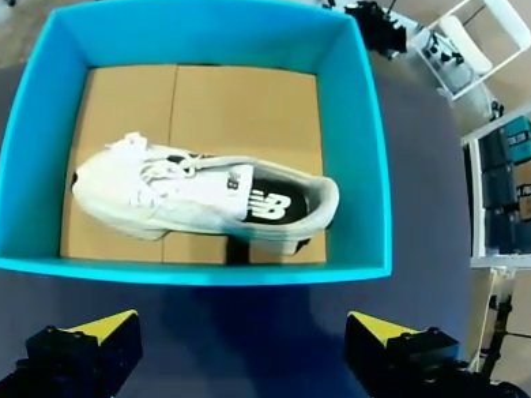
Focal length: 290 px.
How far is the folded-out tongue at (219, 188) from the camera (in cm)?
26.8
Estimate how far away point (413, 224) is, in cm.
39.8
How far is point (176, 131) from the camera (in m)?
0.363
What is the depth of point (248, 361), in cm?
33.8
